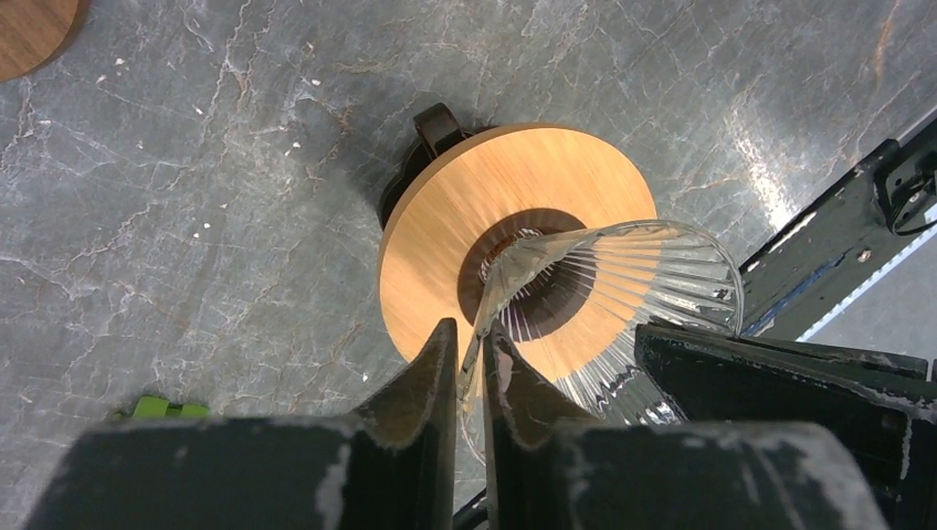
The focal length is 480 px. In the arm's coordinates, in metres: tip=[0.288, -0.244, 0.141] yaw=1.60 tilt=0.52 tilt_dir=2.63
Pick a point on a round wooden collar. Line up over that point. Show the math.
Round wooden collar: pixel (528, 176)
Where the gripper would land: (444, 277)
Gap right in the image ≈ 0.032 m
Gap up in the image ≈ 0.036 m
Image right, in the arm's axes = (cos(yaw), sin(yaw)) = (cos(1.60), sin(1.60)) = (-0.029, 1.000)
Image up, in the arm's axes = (-sin(yaw), cos(yaw)) = (-1.000, -0.029)
Move = gap right × image right + gap up × image up = 0.032 × (-0.029, 1.000) + 0.036 × (-1.000, -0.029) = (-0.037, 0.031) m
New position = tip + move = (0.288, -0.244) + (-0.037, 0.031) = (0.251, -0.213) m
Distance to move = √((-0.037)² + 0.031²) = 0.048 m
Lined up before moving (within 0.02 m)? 0.048 ≥ 0.02, so no
